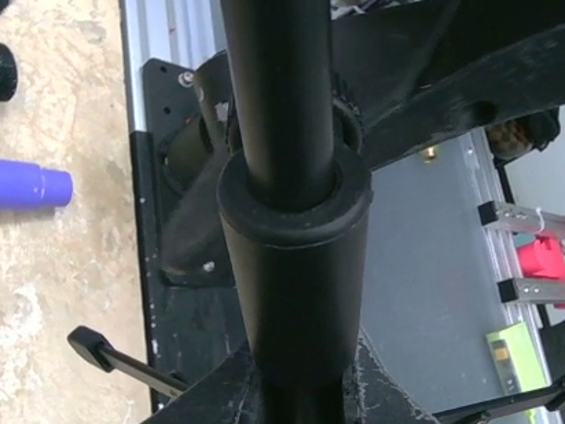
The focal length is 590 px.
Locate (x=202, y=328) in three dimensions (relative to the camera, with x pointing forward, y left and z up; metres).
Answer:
(0.465, 0.060, -0.091)

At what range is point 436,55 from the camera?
0.12m

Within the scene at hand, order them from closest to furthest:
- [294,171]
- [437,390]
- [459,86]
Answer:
[294,171] → [459,86] → [437,390]

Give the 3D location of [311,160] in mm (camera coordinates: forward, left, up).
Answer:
(65, -3, 6)

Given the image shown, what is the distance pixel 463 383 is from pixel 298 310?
2.079 ft

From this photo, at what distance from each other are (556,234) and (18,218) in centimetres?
81.4

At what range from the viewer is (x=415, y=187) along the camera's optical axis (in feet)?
2.39

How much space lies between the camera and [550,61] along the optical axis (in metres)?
0.11

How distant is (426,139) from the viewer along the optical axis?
127 mm

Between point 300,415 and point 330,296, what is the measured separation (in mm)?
32

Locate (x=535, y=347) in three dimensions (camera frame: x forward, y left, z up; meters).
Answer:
(0.735, -0.331, -0.177)

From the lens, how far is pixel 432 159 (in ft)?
2.45

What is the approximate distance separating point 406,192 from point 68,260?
41.7 centimetres

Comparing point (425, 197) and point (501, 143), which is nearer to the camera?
point (425, 197)

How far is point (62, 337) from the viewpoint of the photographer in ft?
1.32

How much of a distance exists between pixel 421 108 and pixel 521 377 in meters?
0.66

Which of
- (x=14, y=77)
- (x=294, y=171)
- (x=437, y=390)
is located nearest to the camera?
(x=294, y=171)

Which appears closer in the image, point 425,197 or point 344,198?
point 344,198

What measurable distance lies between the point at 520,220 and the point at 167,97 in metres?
0.56

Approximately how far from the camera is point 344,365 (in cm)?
9.7

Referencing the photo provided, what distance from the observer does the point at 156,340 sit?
439mm

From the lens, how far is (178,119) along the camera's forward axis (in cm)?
51.8

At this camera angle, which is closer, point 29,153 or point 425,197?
point 29,153
